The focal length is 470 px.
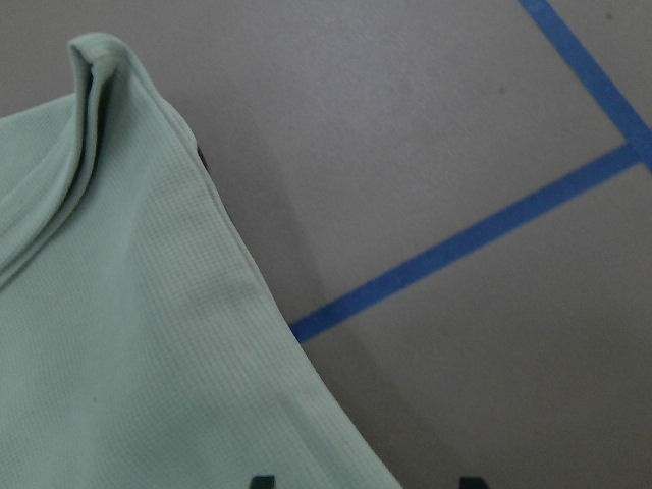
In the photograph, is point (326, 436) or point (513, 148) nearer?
point (326, 436)

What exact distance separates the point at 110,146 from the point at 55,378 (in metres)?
0.11

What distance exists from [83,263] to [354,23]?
0.570 feet

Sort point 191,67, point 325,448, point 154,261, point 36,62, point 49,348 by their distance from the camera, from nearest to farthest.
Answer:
point 325,448, point 154,261, point 49,348, point 191,67, point 36,62

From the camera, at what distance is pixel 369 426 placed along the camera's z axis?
19.0 centimetres

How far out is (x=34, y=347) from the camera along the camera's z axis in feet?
0.72

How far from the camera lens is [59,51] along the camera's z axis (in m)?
0.27

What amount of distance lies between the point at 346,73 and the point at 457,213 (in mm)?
86

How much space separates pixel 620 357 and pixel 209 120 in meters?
0.21

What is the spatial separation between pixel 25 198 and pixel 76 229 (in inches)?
1.70

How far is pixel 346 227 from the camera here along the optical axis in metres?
0.21

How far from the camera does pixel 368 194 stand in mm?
211

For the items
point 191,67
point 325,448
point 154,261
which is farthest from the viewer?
point 191,67

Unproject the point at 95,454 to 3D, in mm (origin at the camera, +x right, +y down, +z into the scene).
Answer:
(-97, 89, 196)

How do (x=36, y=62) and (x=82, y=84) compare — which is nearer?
(x=82, y=84)

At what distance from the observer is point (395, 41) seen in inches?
8.78

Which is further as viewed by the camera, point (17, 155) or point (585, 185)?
point (17, 155)

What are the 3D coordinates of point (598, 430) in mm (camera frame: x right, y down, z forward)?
(100, 69, 173)

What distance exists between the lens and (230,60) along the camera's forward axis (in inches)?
9.50

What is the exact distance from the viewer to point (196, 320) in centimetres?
18.6

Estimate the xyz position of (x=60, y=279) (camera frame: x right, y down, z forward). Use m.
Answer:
(-0.128, 0.018, 0.225)

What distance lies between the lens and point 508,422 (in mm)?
180

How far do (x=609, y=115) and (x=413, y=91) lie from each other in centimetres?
8.2
